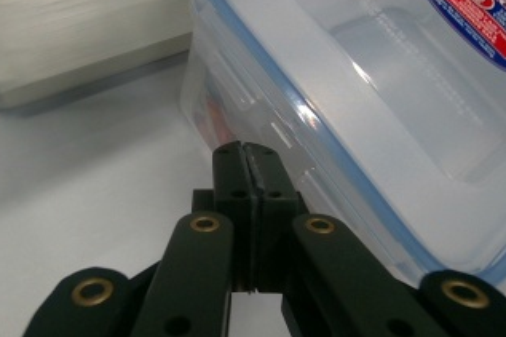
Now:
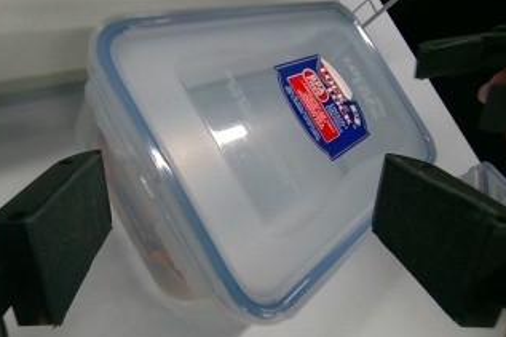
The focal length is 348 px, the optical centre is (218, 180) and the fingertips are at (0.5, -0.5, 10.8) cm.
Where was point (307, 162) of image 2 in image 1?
[484, 85]
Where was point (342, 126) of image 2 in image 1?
out of view
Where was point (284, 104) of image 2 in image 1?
[438, 18]
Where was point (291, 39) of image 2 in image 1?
out of view
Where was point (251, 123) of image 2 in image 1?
[399, 45]
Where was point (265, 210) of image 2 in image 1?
[438, 149]
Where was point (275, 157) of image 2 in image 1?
[439, 82]
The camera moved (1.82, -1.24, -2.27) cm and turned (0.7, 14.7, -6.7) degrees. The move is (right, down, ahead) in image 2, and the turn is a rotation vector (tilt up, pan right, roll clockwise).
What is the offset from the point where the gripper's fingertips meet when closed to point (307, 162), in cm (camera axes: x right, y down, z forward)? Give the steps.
Match in image 1: (484, 85)
Lens distortion: small
Corrected for the turn = (484, 85) rotated by (-0.7, -14.7, 6.7) degrees = (370, 125)
Parallax in x = 370 − 307 = 63 px
Pixels from centre = 370 − 218 = 152 px
Depth = (focal length × move right − pixels from centre × move ahead) ÷ parallax = (348 × 1.82 − 152 × (-2.27)) ÷ 63 = (633.36 − (-345.04)) ÷ 63 = 978.4 ÷ 63 = 15.5 cm
Right of the camera = (x − centre x) × depth ÷ focal length = (307 − 218) × 15.5 ÷ 348 = 4.0 cm
Down from the camera = (y − centre y) × depth ÷ focal length = (162 − 180) × 15.5 ÷ 348 = -0.8 cm
From the fingertips = (right, down, depth) − fingertips = (4.0, -0.8, 15.5) − (0.5, -0.5, 10.8) = (3.5, -0.3, 4.7) cm
Between the fingers? no
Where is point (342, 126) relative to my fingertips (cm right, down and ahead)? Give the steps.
Match in image 1: out of view, so can't triangulate
Depth by eye ≈ 17.1 cm
Right of the camera = (x − centre x) × depth ÷ focal length = (342 − 218) × 17.1 ÷ 348 = 6.1 cm
Down from the camera = (y − centre y) × depth ÷ focal length = (126 − 180) × 17.1 ÷ 348 = -2.7 cm
From the fingertips = (right, down, depth) − fingertips = (6.1, -2.7, 17.1) − (0.5, -0.5, 10.8) = (5.6, -2.2, 6.3) cm
Between the fingers? no
